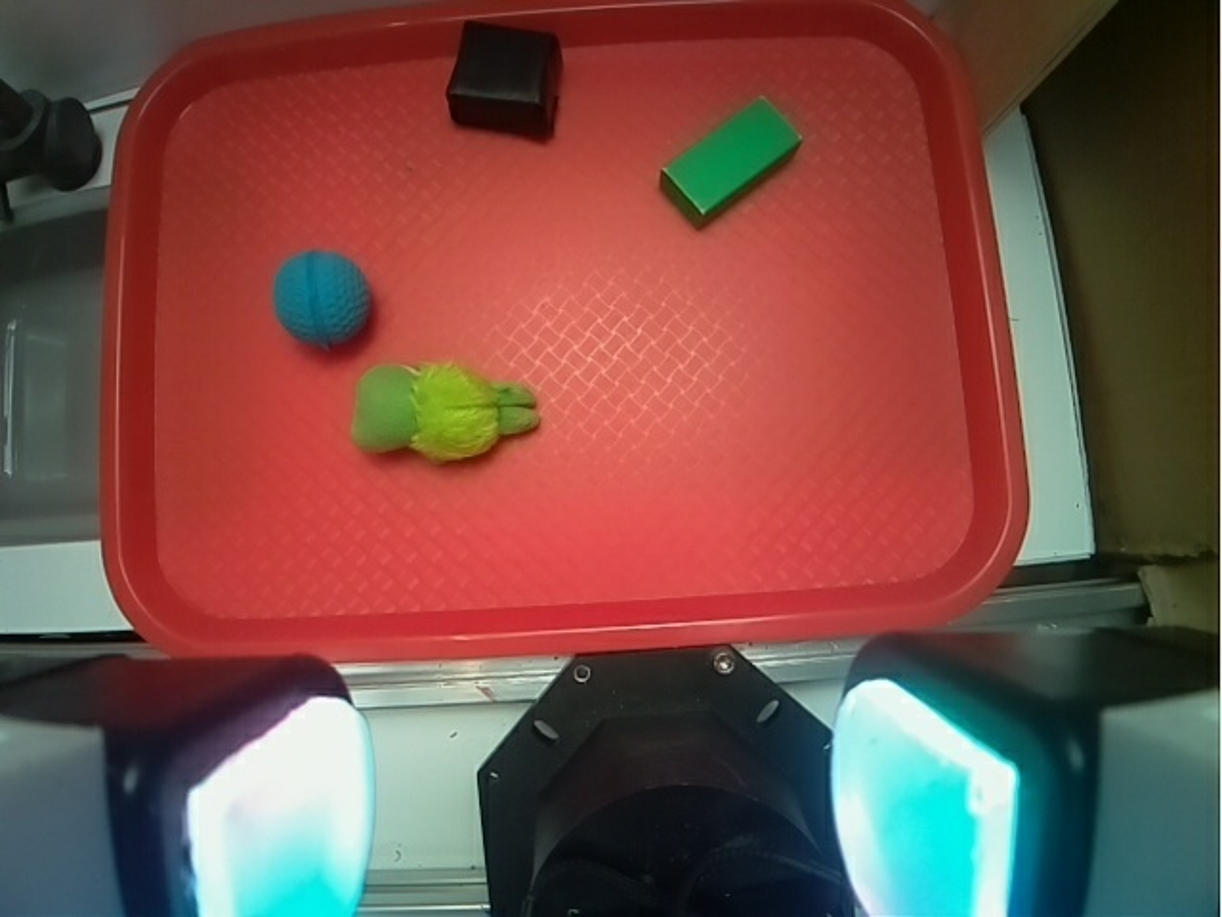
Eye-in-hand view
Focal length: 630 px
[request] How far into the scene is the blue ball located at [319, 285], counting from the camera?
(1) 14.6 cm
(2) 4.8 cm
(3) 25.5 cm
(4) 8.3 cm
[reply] 3
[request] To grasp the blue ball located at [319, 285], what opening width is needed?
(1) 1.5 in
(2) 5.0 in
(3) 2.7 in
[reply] 1
